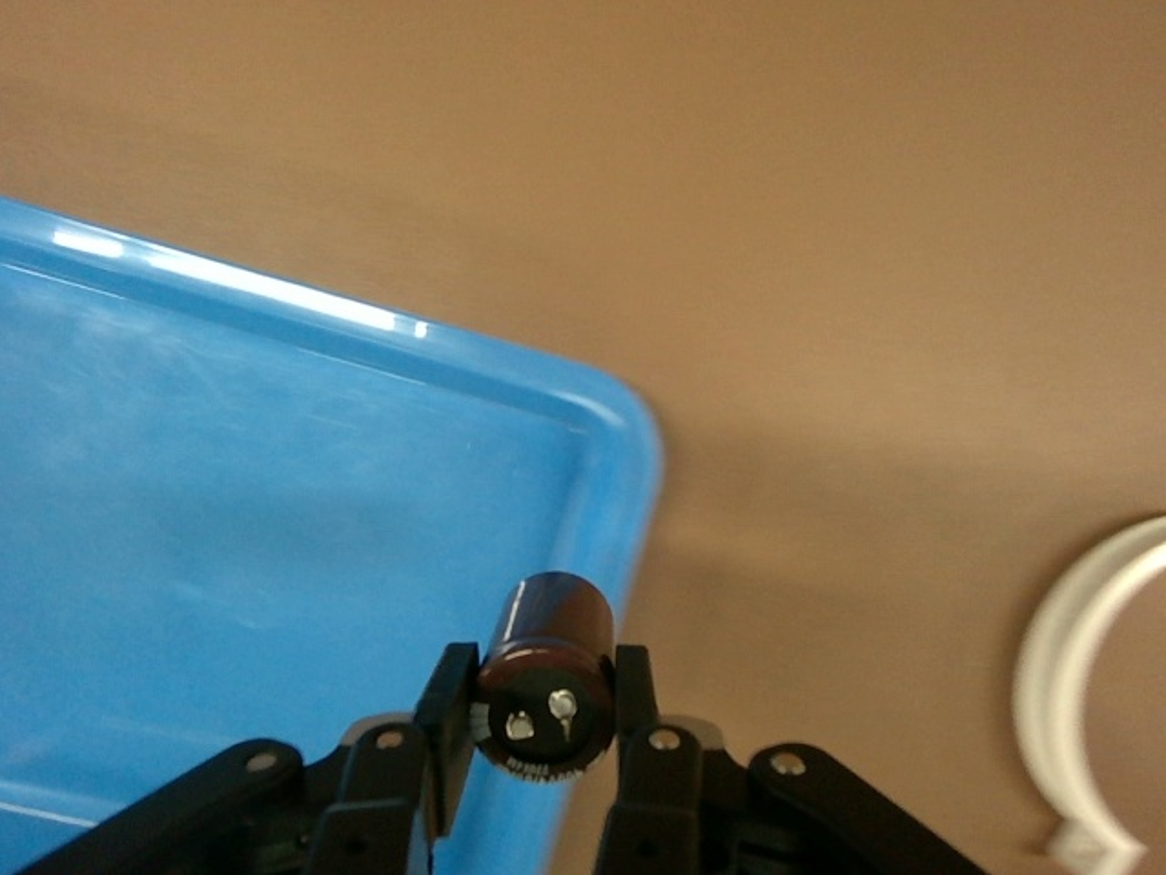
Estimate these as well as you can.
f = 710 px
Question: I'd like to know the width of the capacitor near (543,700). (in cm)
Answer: ~3 cm

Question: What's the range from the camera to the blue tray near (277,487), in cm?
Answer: ~29 cm

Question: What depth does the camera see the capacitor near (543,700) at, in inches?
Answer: ~5 in

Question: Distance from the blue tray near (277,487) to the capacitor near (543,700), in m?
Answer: ~0.19 m

